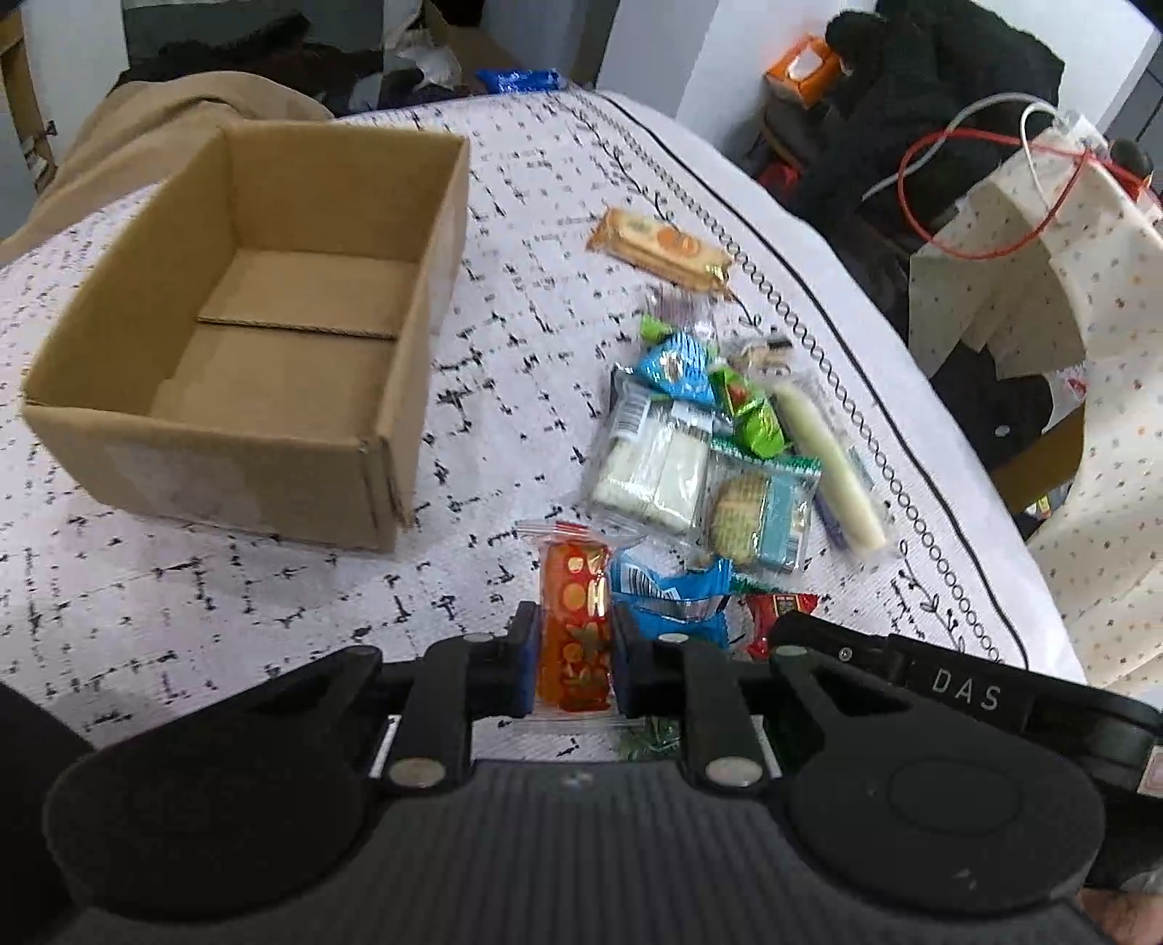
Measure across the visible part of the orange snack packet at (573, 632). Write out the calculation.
Physical size ≈ 4.5 cm
Edge pixels: (573, 537), (573, 712)
Apparent size = 712 - 537 = 175 px
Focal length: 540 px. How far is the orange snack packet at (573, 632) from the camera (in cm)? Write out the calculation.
Distance = focal length · physical size / apparent size = 540 · 4.5 / 175 = 13.9 cm
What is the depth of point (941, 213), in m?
0.60
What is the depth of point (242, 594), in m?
0.21
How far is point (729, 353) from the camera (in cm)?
32.1
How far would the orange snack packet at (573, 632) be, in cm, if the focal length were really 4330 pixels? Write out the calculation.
Distance = focal length · physical size / apparent size = 4330 · 4.5 / 175 = 111.3 cm
